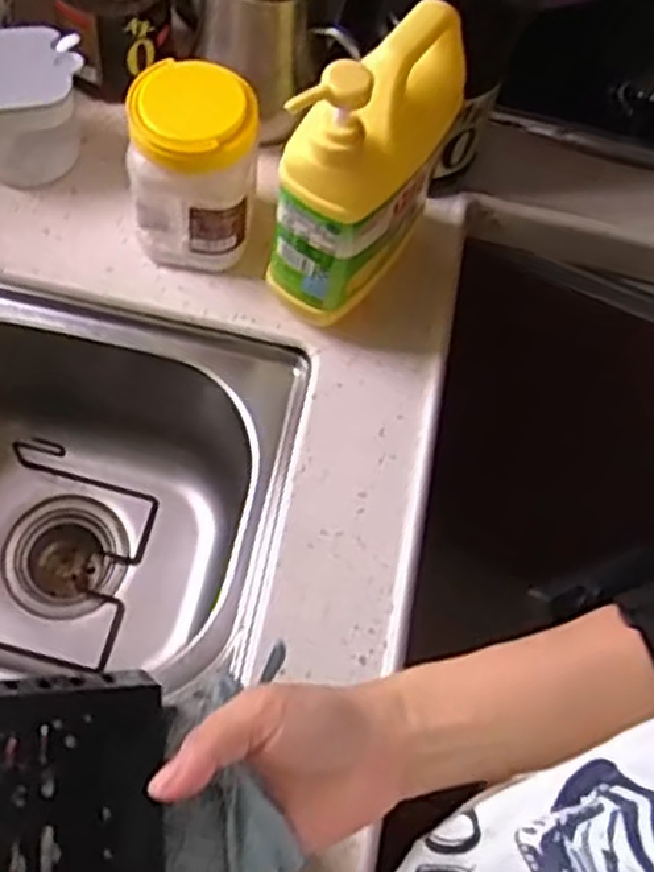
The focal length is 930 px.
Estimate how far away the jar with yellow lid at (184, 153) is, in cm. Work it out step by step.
Edge pixels: (193, 60), (193, 271)
Physical size ≈ 15.8 cm
Apparent size = 271 − 60 = 211 px
Depth = focal length × physical size / apparent size = 930 × 15.8 / 211 = 69.6 cm
